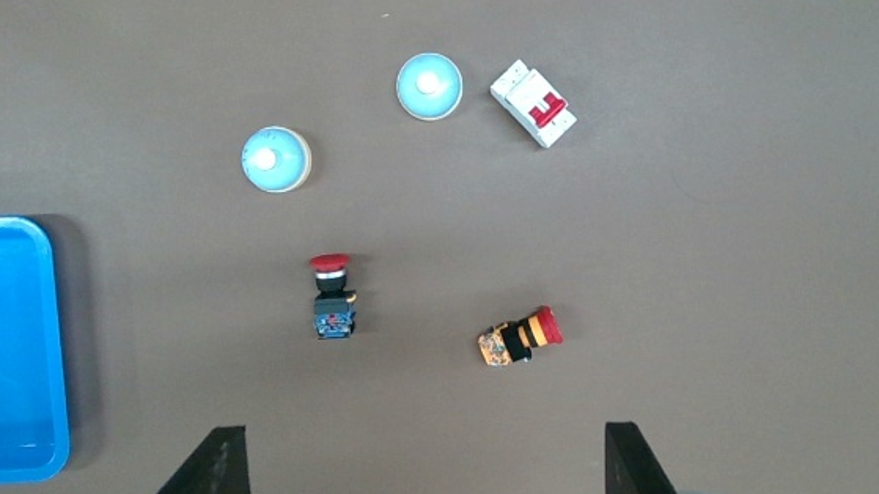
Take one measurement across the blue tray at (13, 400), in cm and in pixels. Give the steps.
Real size ≈ 26.1 cm
Edges: (14, 217), (14, 482)
Size in pixels = 482 - 217 = 265 px
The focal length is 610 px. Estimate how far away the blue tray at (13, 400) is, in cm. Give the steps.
Depth = focal length · real size / size in pixels = 610 · 26.1 / 265 = 60.1 cm
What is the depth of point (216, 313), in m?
0.611
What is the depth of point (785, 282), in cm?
60.1
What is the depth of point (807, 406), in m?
0.609
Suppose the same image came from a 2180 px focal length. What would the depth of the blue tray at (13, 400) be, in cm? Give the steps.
Depth = focal length · real size / size in pixels = 2180 · 26.1 / 265 = 214.7 cm
